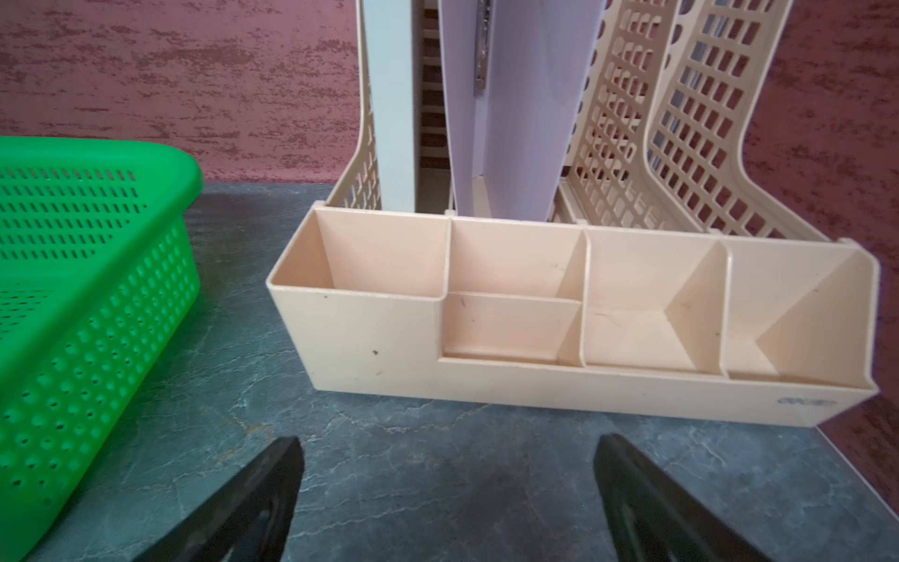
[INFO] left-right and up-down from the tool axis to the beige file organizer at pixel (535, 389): right by 5.3 cm, down by 5.1 cm
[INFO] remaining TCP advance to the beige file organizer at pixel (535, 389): 7.7 cm
